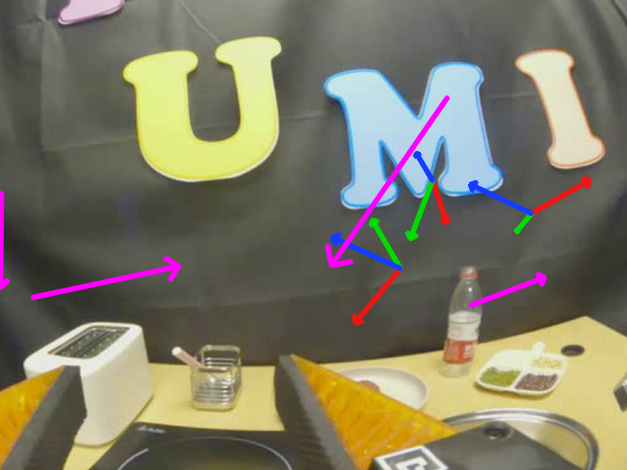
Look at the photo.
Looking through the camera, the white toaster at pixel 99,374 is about 49.2 cm away.
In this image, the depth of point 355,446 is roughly 9.8 cm.
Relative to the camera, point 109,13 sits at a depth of 77.5 cm.
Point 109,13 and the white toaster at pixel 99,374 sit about 94.3 cm from each other.
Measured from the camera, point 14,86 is 74.1 cm away.
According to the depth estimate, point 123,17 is 77.8 cm from the camera.
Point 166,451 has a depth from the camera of 45.1 cm.
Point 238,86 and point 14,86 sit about 58.7 cm from each other.
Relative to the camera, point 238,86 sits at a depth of 80.6 cm.
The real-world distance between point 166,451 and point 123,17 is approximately 104.4 cm.
